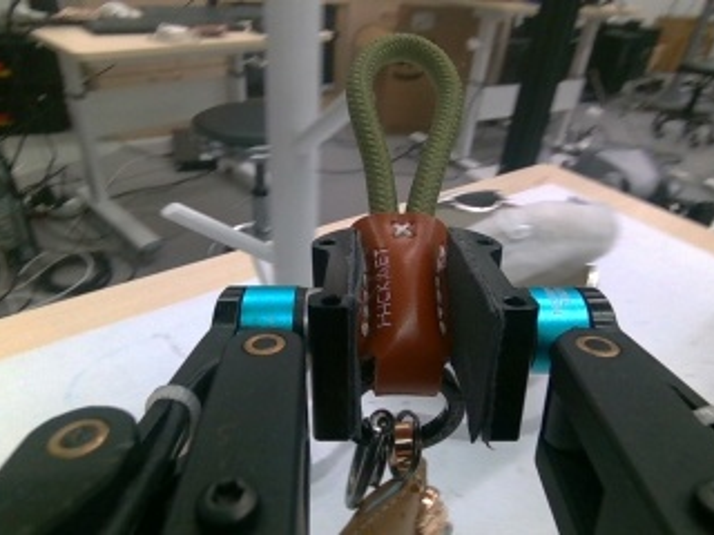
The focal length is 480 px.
(1) does the keychain @ x=400, y=302 exceed 7cm in distance from the camera
Solution: Yes.
(2) what is the distance from camera to the point at x=686, y=324 minus the distance to the point at x=396, y=342
Give it in cm. Leave out the unit.
Solution: 33
(3) How far away from the viewer does the point at x=467, y=54 sit? Give it in cm. Leave out the unit.
Solution: 239
(4) I need to know if the point at x=7, y=355 is closer than 80cm to the camera.
Solution: Yes.
(5) Estimate the real-world distance between the keychain @ x=400, y=302 and the point at x=480, y=90. Give it in cm. Leave out the unit.
Solution: 236
